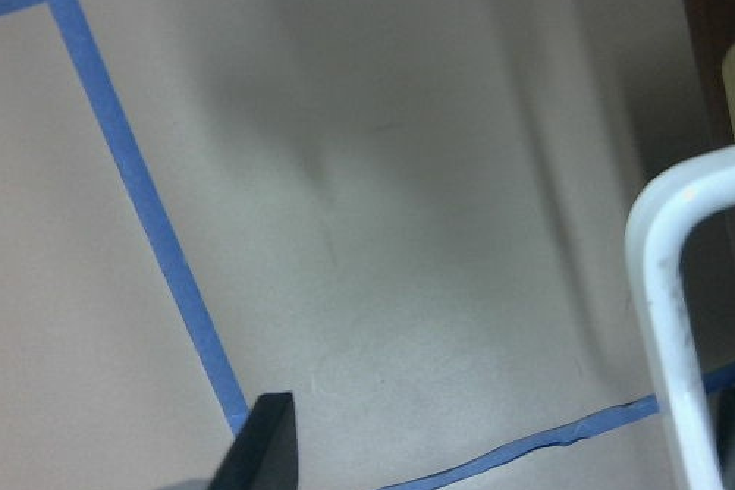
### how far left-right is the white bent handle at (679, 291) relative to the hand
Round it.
My estimate is 0.04m to the right.

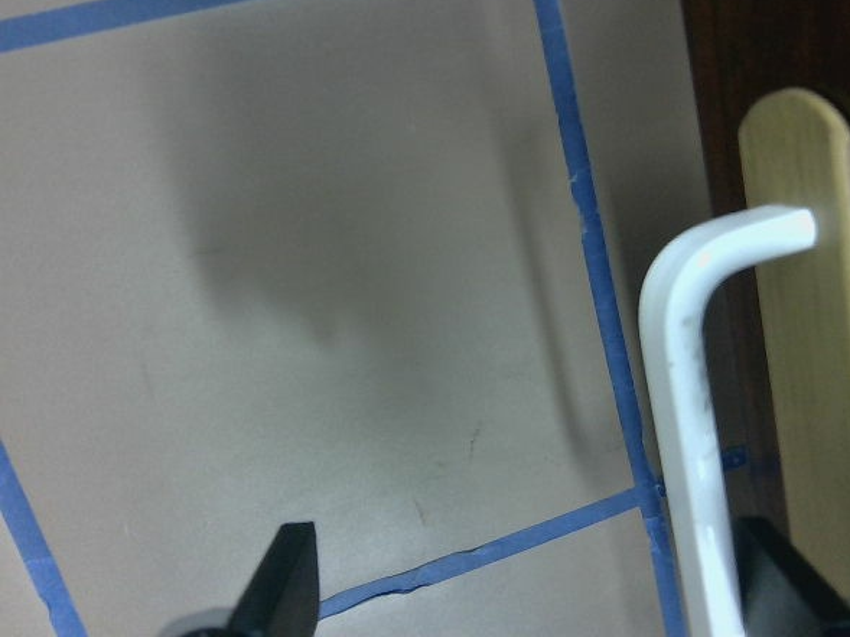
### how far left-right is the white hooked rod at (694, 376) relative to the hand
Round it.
My estimate is 0.05m to the right.

